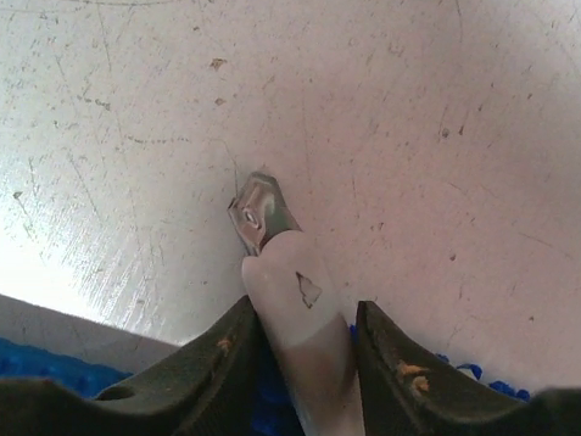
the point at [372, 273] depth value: 6.4 inches
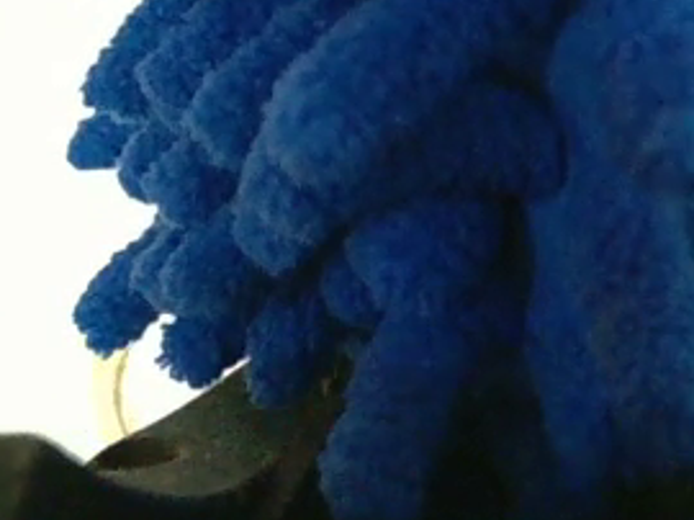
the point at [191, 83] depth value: 3.3 inches
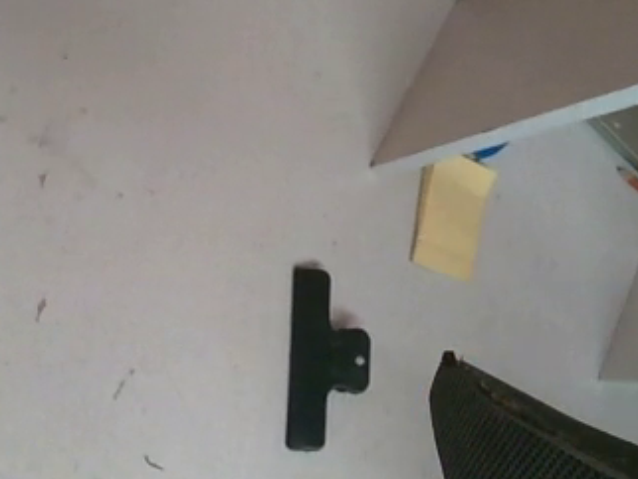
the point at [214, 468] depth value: 15.8 inches
